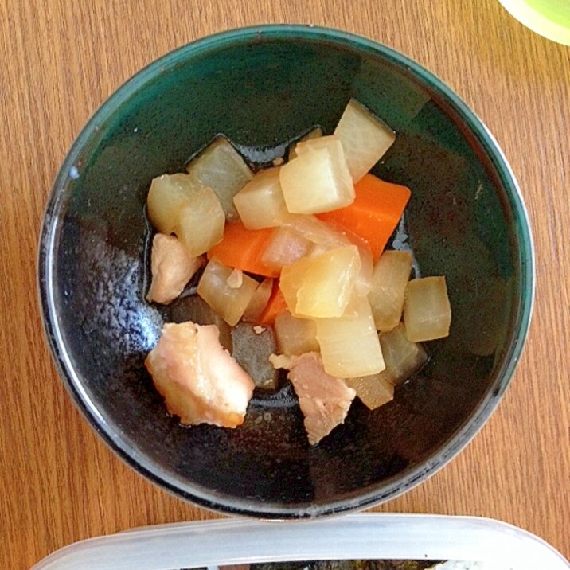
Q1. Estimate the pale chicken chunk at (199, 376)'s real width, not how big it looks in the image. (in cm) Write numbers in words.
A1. Two centimetres

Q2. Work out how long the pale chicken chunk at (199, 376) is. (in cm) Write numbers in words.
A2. Three centimetres

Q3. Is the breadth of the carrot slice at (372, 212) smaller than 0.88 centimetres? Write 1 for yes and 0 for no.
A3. 0

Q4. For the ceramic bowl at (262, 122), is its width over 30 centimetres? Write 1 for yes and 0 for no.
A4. 0

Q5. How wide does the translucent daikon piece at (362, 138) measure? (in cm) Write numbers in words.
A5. Two centimetres

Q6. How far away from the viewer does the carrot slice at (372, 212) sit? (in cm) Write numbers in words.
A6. Thirty-four centimetres

